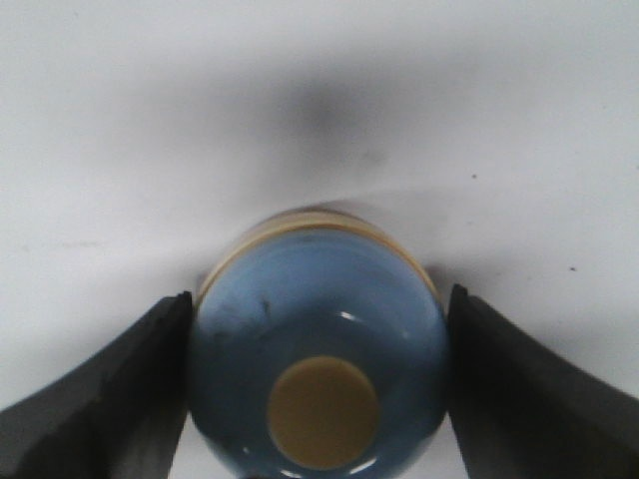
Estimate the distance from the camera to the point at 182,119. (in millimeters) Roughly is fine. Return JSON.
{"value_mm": 138}
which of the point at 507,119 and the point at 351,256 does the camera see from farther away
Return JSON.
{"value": "point at 507,119"}
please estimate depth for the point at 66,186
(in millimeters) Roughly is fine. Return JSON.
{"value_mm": 138}
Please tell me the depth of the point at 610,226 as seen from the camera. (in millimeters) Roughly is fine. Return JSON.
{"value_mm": 147}
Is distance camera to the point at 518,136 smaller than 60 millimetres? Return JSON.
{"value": false}
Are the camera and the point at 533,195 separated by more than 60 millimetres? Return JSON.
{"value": true}
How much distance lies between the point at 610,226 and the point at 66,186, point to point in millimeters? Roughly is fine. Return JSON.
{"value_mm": 158}
